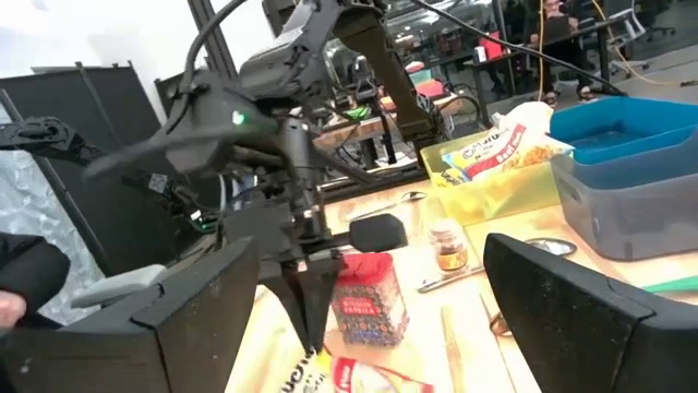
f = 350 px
Is it at most 30 inches in a straight line from the gripper's fingertips to the yellow tub at x=517, y=191? -> yes
to avoid bumping into the grey bin at x=628, y=195, should the gripper go left or right? -> left
Judging by depth from the camera, is the grey bin at x=628, y=195 closer or farther than the yellow tub at x=517, y=191? -> closer
